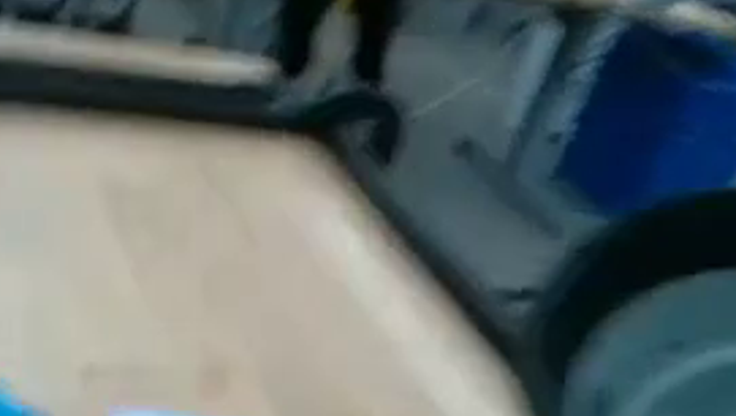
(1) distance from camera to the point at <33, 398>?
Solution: Approximately 37 cm
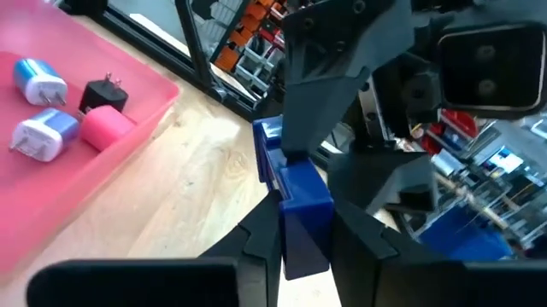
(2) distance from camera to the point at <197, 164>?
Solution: Approximately 35 cm
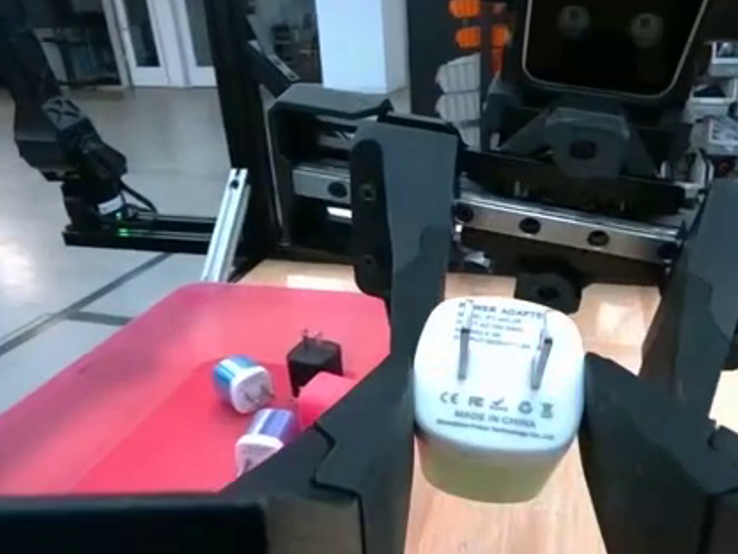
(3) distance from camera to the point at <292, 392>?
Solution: Approximately 42 cm
